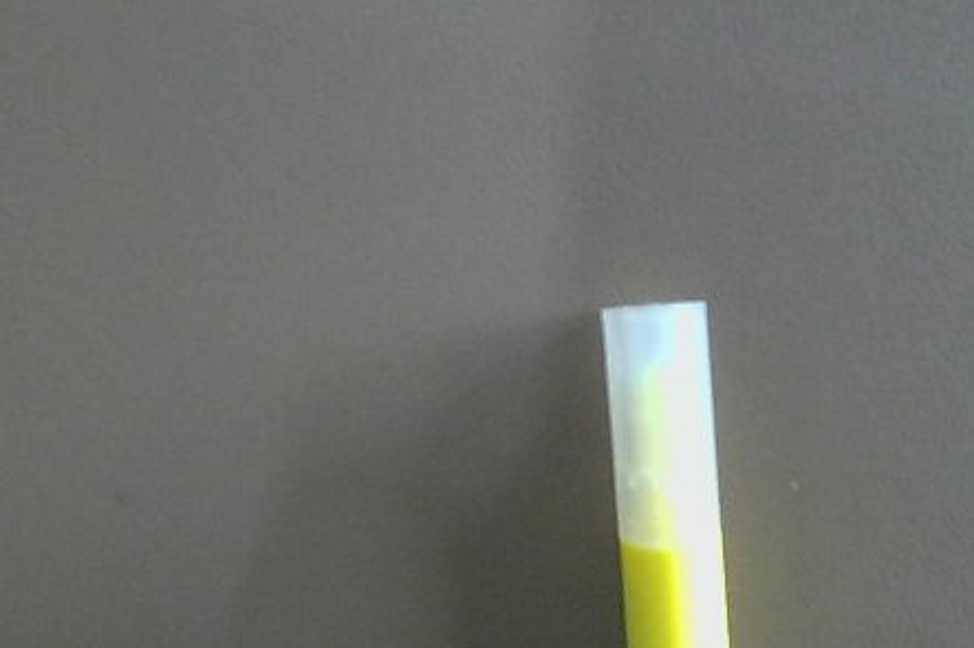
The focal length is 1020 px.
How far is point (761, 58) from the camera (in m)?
0.16
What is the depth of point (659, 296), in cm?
15.9
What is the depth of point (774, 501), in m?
0.16
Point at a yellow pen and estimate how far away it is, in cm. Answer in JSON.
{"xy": [657, 344], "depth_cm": 14.8}
